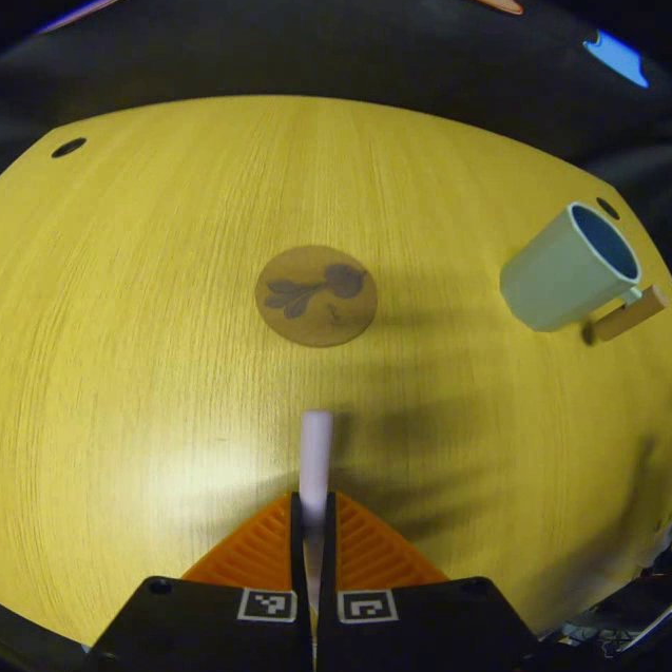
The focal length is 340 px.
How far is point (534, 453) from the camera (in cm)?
19.2
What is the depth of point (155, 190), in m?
0.22
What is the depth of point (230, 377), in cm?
18.2
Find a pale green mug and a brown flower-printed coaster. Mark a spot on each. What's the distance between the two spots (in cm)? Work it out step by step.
Pale green mug: pixel (567, 273), depth ≈ 16.4 cm
Brown flower-printed coaster: pixel (315, 295), depth ≈ 20.5 cm
Offset across the image ≈ 15.9 cm
Depth offset = 20.5 - 16.4 = 4.1 cm
Distance = sqrt(offset across the image^2 + depth offset^2) = sqrt(15.9^2 + 4.1^2) = 16.4 cm
